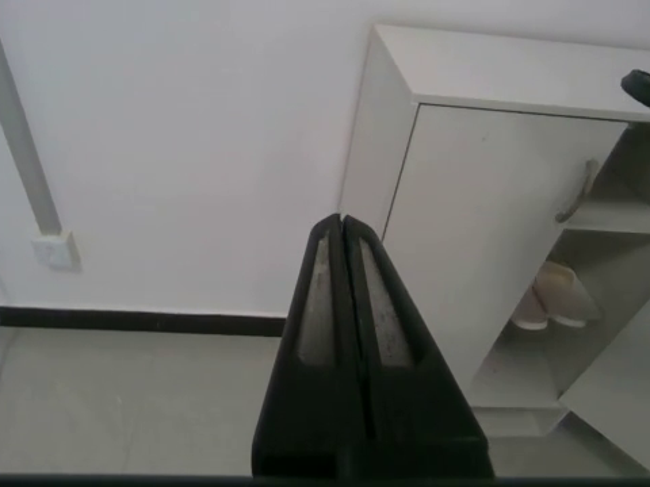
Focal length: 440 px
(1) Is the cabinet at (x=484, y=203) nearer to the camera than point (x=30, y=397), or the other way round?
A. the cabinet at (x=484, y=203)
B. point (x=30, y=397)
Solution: A
